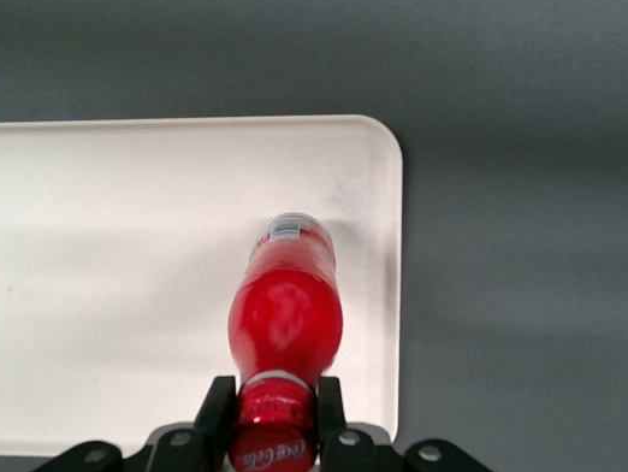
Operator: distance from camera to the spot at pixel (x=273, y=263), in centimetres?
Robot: 20.9 centimeters.
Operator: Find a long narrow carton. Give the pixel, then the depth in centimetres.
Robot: I can't answer that: there isn't a long narrow carton in the photo.
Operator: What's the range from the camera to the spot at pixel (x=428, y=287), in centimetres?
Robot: 35.5 centimeters.
